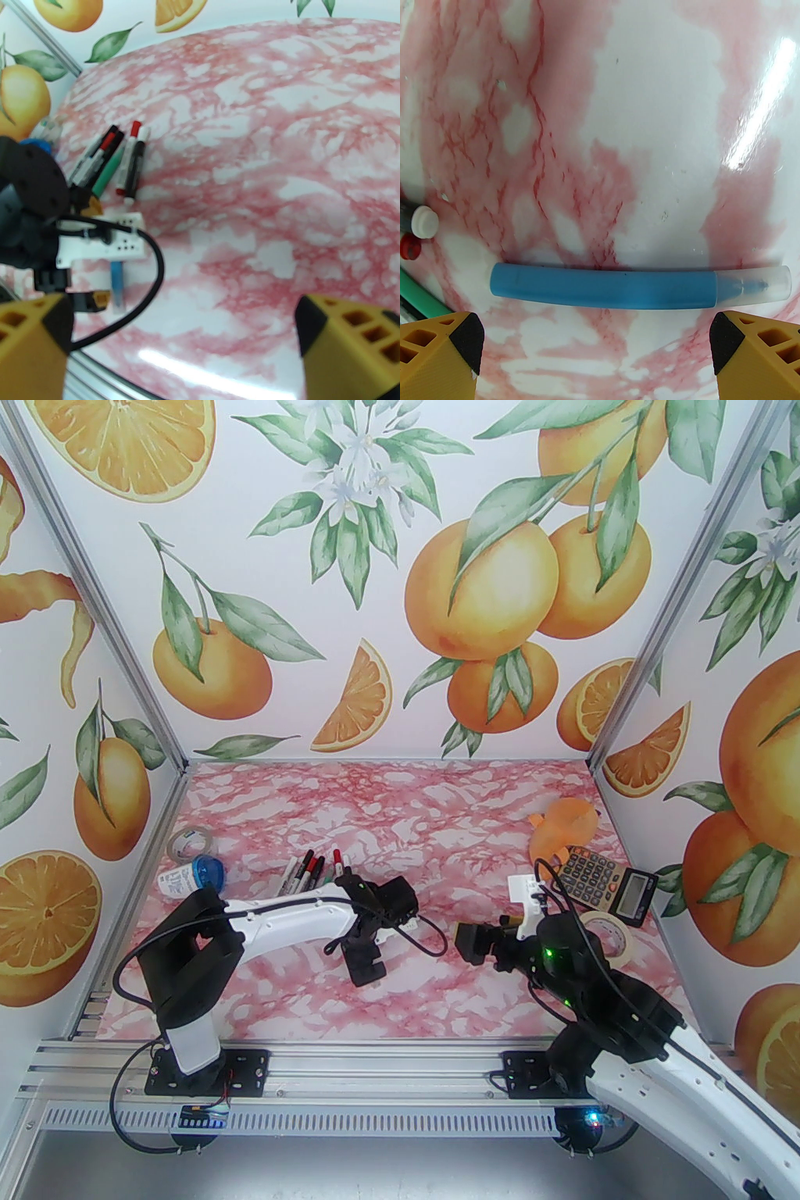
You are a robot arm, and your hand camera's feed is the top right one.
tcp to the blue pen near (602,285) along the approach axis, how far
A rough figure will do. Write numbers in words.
One centimetre.
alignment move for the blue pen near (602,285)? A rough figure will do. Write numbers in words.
One centimetre right / one centimetre up.
